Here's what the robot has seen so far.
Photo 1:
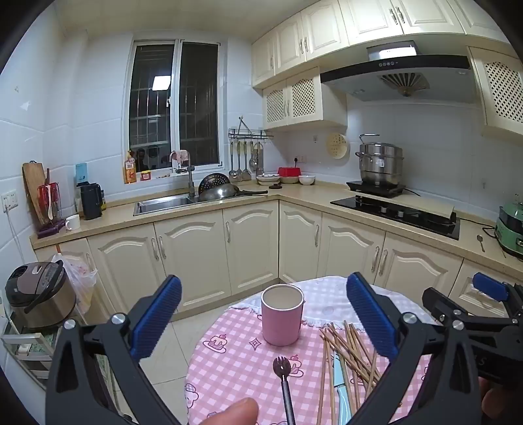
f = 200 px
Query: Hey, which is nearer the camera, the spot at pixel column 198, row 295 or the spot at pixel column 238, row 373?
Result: the spot at pixel column 238, row 373
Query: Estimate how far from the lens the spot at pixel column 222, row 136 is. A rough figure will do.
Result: 6 feet
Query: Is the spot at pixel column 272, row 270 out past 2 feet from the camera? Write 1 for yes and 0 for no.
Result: 1
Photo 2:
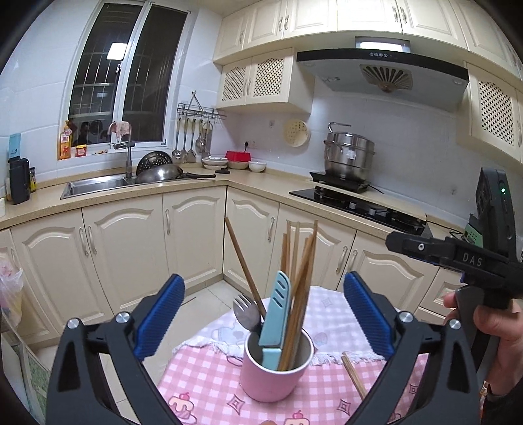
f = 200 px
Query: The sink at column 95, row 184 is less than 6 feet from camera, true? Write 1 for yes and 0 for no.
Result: 1
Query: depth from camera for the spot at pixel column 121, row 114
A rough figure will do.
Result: 3 feet
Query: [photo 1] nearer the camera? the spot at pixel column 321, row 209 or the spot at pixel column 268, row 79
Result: the spot at pixel column 321, row 209
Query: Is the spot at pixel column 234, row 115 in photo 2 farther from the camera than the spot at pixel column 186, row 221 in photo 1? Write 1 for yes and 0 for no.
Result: 1
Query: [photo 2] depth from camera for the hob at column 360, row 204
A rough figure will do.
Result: 3 feet
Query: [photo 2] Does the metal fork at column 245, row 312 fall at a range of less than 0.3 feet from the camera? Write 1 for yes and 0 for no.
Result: 0
